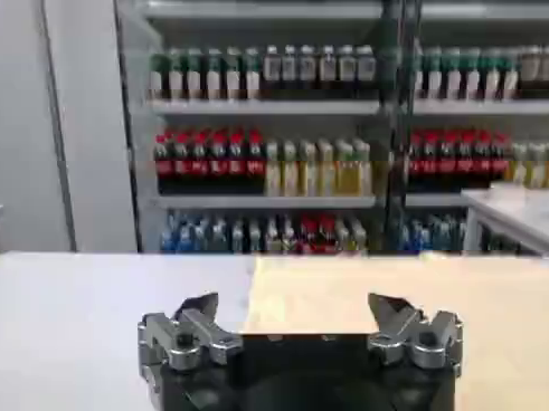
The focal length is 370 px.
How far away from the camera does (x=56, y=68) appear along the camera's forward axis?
1904 millimetres

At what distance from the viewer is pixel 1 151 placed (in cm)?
200.1

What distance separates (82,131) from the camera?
197.8cm

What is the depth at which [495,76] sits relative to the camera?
1.398 meters

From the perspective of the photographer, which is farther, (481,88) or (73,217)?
(73,217)

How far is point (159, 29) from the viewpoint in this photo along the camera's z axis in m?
1.514

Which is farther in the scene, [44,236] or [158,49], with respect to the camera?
[44,236]

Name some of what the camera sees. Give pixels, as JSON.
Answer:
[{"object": "shirt", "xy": [417, 303]}]

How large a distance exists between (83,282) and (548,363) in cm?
67.8

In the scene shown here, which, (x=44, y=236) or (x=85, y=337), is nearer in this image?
(x=85, y=337)

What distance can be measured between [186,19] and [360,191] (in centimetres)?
95.0

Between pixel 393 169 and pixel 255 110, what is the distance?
54.4 cm

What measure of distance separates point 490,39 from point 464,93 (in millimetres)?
372

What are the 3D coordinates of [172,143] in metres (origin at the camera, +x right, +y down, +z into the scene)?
(-0.392, -0.239, 1.414)

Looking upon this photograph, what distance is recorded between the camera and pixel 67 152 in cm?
200.4

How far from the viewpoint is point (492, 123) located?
67.14 inches

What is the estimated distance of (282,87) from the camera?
1.398 meters

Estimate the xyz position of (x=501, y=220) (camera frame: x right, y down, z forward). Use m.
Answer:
(0.637, 0.042, 1.037)
